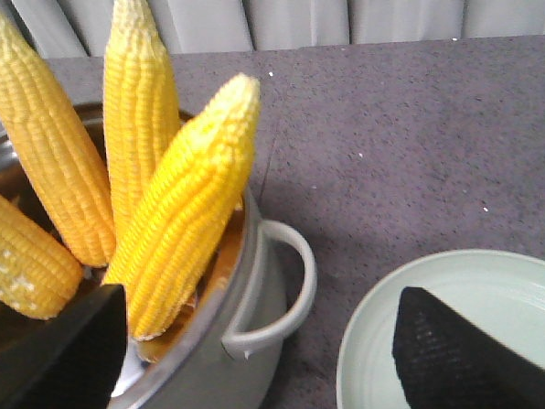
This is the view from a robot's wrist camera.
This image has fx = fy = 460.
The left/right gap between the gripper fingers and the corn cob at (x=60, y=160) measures 130 millimetres to the left.
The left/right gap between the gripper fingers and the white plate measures 169 millimetres to the right.
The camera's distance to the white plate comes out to 322 millimetres.
